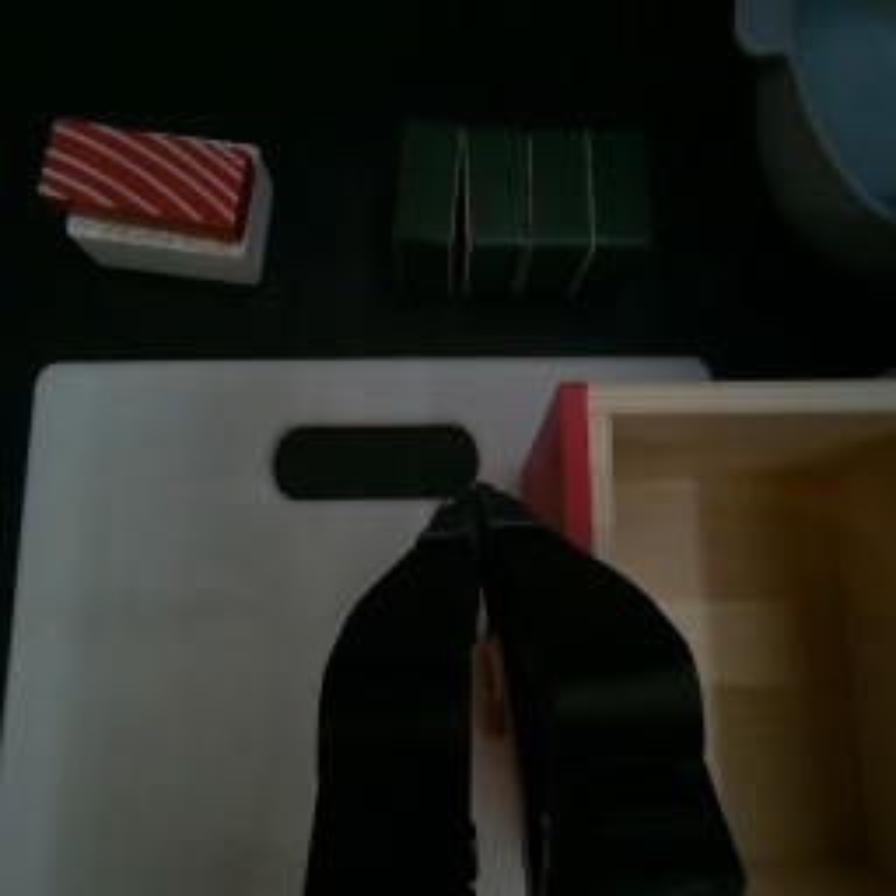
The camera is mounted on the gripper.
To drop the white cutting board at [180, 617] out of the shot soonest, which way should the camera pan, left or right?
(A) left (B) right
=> B
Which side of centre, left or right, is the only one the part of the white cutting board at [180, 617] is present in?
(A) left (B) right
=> A
